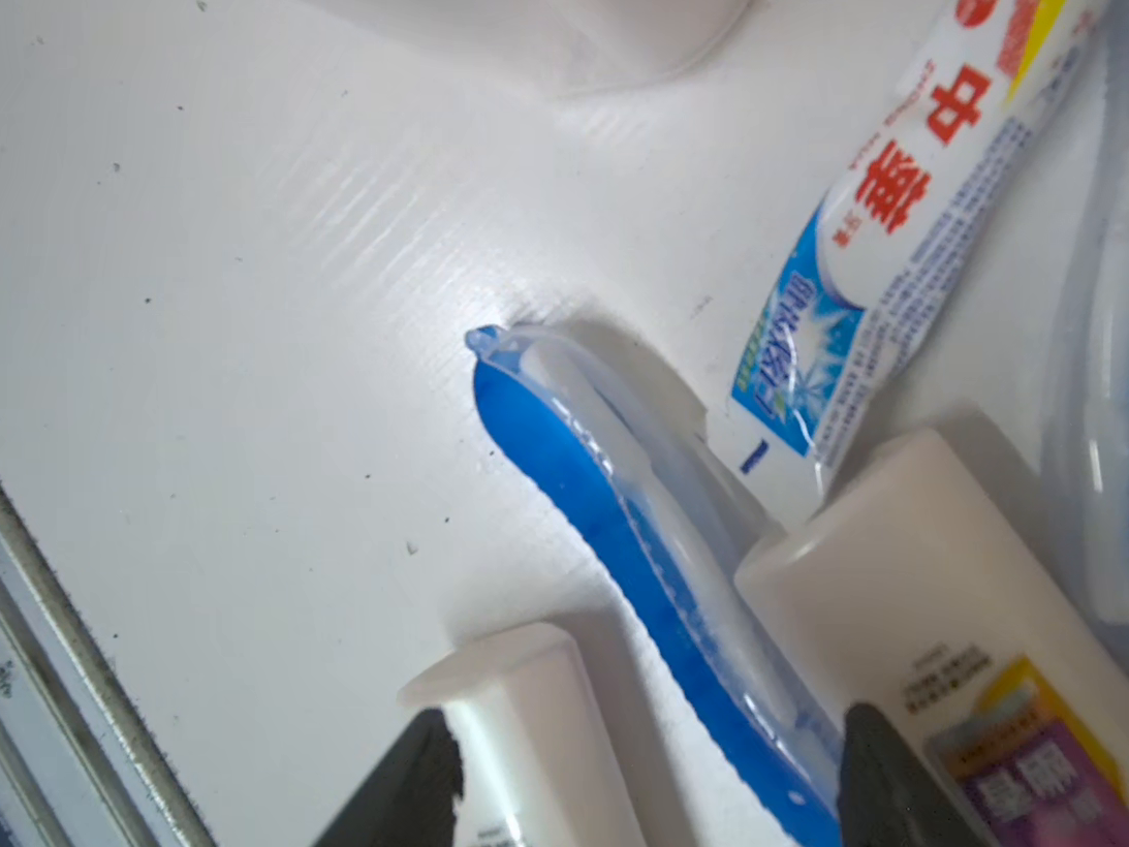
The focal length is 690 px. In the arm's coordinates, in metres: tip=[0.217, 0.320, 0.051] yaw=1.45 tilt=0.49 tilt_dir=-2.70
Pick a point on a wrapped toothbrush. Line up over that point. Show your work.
Wrapped toothbrush: at (626, 501)
Going straight down, the gripper lands at: (684, 651)
Error right in the picture ≈ -0.011 m
Error up in the picture ≈ 0.025 m
Picture right, in the arm's axes = (cos(yaw), sin(yaw)) = (cos(1.45), sin(1.45)) = (0.121, 0.993)
Picture up, in the arm's axes = (-sin(yaw), cos(yaw)) = (-0.993, 0.121)
Move = error right × picture right + error up × picture up = -0.011 × (0.121, 0.993) + 0.025 × (-0.993, 0.121) = (-0.026, -0.008) m
New position = tip + move = (0.217, 0.320) + (-0.026, -0.008) = (0.191, 0.312) m
Distance to move = √((-0.026)² + (-0.008)²) = 0.027 m
Lined up before the move (within 0.02 m)? 0.027 ≥ 0.02, so no
